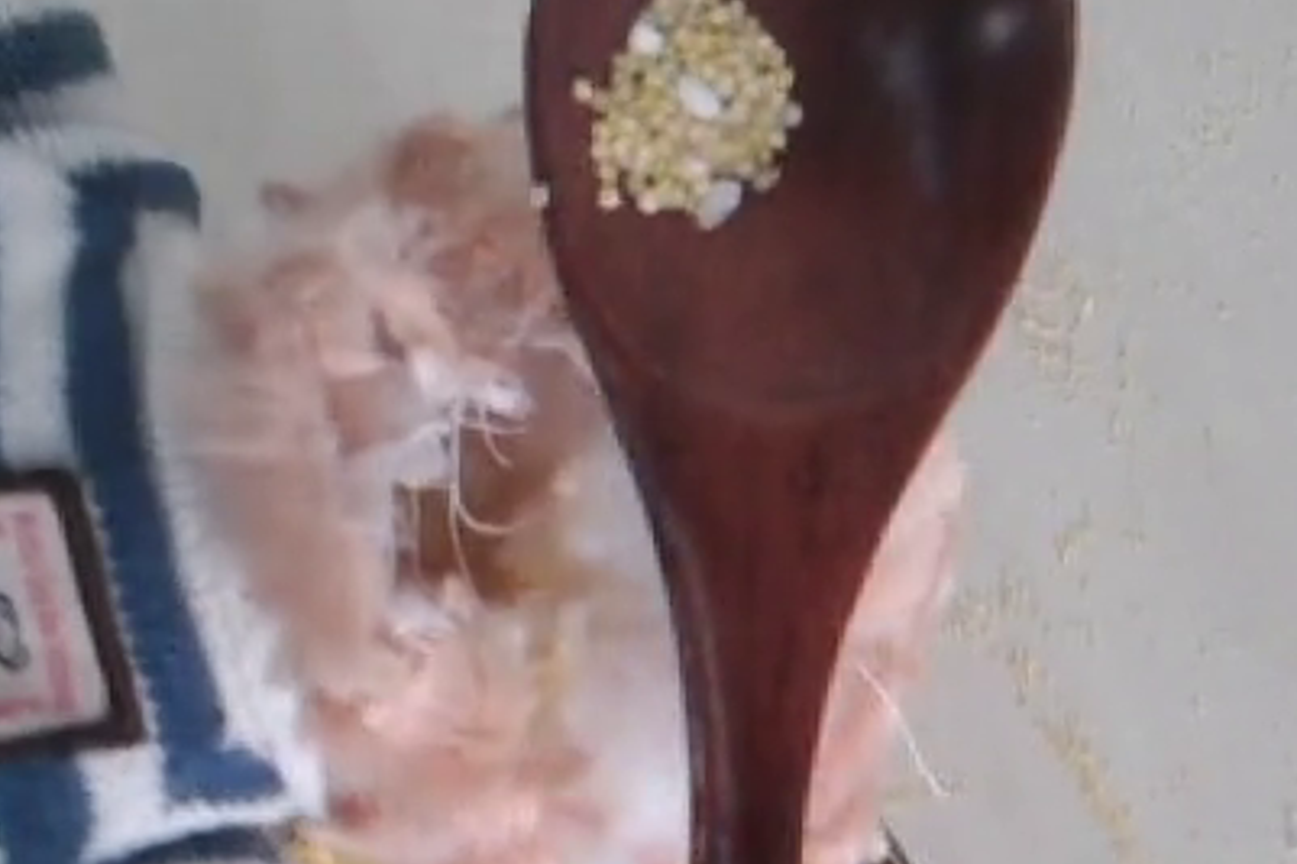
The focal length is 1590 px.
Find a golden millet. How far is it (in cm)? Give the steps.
Position in the image: (697, 111)
Edges: (599, 195), (769, 40)
Apparent size = sqrt((769 - 599)^2 + (195 - 40)^2) = 230 px
Physical size ≈ 1.5 cm
Distance from the camera = focal length * physical size / apparent size = 1590 * 1.5 / 230 = 10.4 cm
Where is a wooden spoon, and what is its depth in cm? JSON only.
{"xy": [784, 354], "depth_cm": 10.5}
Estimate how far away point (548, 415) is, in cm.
19.4
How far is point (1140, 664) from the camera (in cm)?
39.3
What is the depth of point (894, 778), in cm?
36.5
